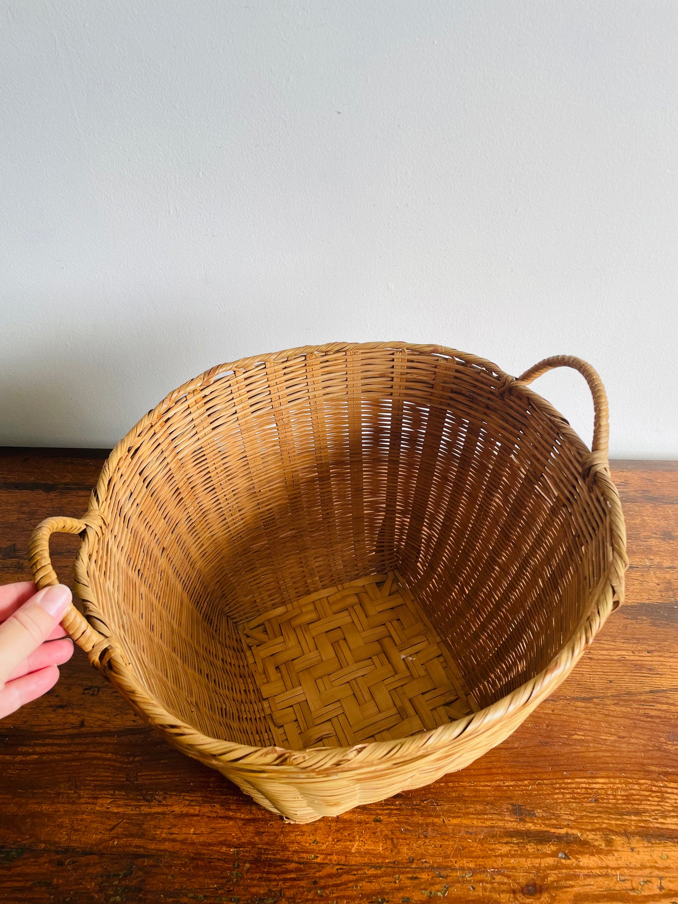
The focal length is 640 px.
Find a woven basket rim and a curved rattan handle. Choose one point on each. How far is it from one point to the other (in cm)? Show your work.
Woven basket rim: pixel (370, 748), depth: about 29.0 cm
Curved rattan handle: pixel (49, 576), depth: about 32.1 cm
Difference in the image plane: about 17.5 cm
Depth difference = 32.1 - 29.0 = 3.1 cm
Distance = sqrt(difference in the image plane^2 + depth difference^2) = sqrt(17.5^2 + 3.1^2) = 17.8 cm
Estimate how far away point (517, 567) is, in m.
0.459
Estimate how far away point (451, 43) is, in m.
0.390
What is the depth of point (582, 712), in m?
0.470
